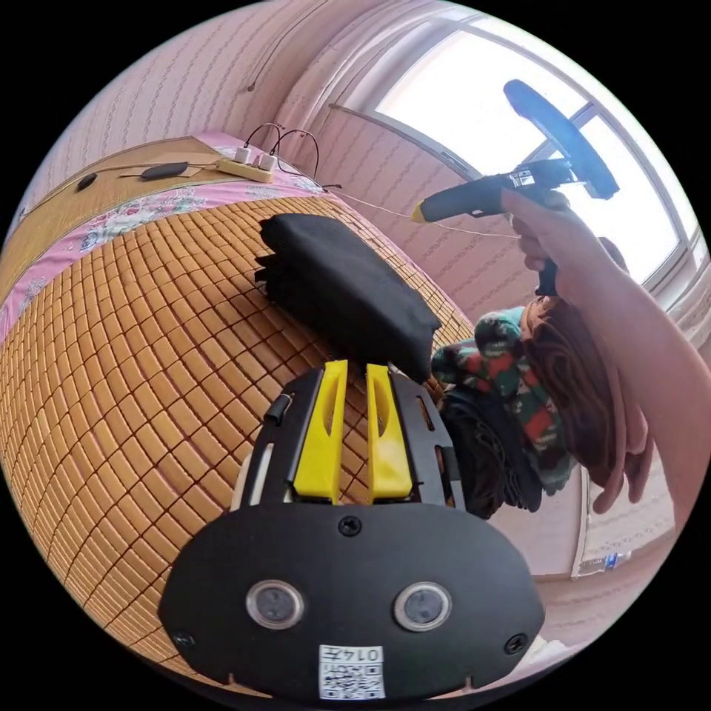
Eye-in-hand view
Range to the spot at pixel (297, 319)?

The depth is 34.7 cm.

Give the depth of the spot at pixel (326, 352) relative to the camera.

About 34.8 cm from the camera.

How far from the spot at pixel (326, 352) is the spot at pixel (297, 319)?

My estimate is 7.8 cm.

